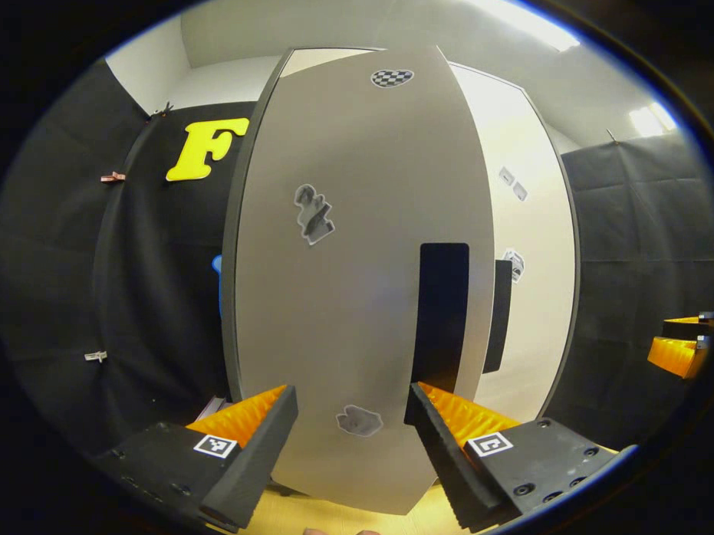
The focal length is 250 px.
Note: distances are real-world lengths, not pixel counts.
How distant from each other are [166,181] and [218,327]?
0.62 m

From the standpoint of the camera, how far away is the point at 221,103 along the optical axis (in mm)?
706

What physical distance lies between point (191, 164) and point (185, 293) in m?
0.52

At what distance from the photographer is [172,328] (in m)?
0.61

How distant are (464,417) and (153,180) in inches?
41.55

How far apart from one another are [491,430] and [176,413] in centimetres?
102.8

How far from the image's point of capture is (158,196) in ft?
2.03

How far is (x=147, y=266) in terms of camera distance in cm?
59.7

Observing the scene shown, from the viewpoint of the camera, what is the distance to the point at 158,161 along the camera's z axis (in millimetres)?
620

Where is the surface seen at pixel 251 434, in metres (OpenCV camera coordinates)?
(-0.046, 0.082, 0.075)

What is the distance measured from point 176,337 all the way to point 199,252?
328mm

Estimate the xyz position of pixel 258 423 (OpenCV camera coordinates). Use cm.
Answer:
(-4.7, 8.6, 8.9)

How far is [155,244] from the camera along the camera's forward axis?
0.61m

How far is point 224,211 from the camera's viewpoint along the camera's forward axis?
68.4cm

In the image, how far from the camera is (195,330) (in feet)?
2.06

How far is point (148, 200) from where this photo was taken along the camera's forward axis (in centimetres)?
60.7

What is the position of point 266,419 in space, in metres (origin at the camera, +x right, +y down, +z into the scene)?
(-0.044, 0.084, 0.092)

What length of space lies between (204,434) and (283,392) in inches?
2.98
